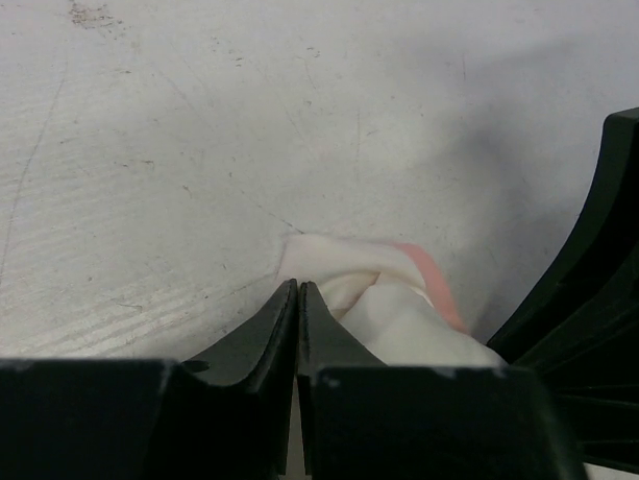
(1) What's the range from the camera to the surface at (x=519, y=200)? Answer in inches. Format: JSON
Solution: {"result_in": 8.5}
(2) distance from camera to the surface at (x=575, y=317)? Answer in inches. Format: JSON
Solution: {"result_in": 4.8}
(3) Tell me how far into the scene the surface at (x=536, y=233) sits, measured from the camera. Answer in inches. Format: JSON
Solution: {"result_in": 8.4}
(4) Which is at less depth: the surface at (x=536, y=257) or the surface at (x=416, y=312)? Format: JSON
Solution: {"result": "surface at (x=416, y=312)"}
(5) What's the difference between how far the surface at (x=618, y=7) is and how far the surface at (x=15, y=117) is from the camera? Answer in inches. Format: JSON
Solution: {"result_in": 6.7}
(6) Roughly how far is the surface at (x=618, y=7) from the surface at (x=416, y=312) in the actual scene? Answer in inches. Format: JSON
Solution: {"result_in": 12.7}
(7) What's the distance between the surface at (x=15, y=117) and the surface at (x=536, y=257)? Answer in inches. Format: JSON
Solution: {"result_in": 9.2}
